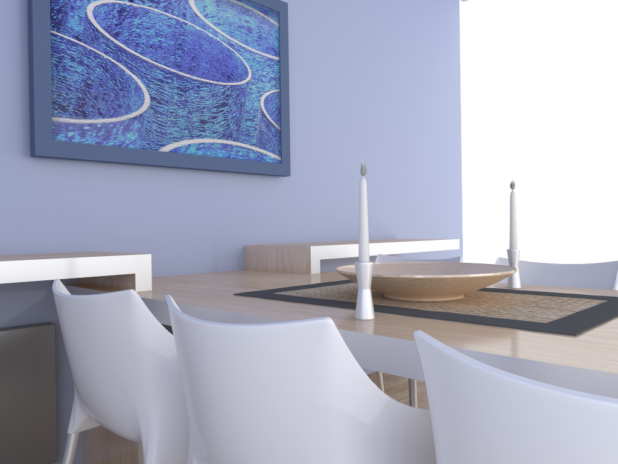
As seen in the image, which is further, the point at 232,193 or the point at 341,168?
the point at 341,168

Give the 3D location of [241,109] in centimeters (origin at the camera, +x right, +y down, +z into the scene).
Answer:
(-33, -59, 257)

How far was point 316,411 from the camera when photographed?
0.78 metres

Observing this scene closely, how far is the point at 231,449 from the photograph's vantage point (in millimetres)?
878

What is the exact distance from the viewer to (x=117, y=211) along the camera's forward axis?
220 cm

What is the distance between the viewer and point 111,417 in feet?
4.11

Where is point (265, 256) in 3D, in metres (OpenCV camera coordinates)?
(-0.21, 0.12, 2.56)

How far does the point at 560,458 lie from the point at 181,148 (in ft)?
6.86

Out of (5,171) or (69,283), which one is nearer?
(5,171)

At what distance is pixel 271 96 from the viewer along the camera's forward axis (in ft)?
8.89

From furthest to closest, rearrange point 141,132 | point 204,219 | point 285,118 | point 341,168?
point 341,168, point 285,118, point 204,219, point 141,132

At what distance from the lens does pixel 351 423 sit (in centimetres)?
78

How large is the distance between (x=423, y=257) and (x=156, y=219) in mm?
2113

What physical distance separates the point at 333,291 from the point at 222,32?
1468mm

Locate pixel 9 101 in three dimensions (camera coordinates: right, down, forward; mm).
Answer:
(-1072, -468, 1915)

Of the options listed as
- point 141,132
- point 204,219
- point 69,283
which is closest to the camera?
point 69,283

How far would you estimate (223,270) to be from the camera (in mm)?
2576

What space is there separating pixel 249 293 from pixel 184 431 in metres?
0.49

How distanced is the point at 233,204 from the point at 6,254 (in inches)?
40.6

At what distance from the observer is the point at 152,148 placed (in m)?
2.24

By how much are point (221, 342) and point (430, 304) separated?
685 mm

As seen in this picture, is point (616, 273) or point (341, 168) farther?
point (341, 168)

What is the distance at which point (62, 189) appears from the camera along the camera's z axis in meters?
2.04
